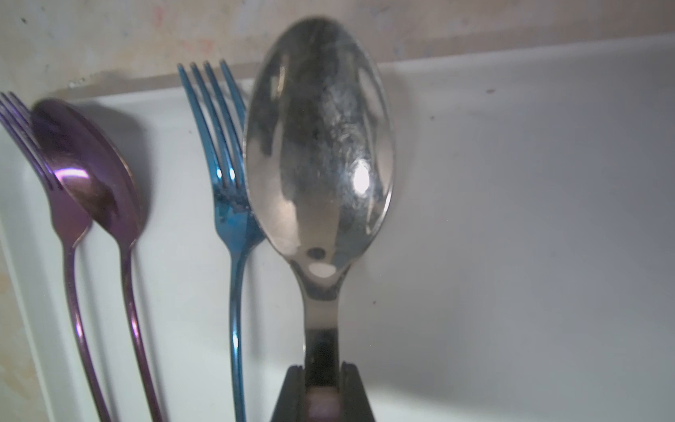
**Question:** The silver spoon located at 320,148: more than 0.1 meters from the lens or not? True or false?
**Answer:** False

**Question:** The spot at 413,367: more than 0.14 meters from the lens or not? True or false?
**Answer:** False

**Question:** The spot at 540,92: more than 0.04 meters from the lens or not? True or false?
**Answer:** True

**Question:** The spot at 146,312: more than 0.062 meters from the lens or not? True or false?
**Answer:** True

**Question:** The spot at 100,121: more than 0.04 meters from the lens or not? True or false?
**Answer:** True

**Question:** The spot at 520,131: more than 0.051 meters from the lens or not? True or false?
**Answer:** True

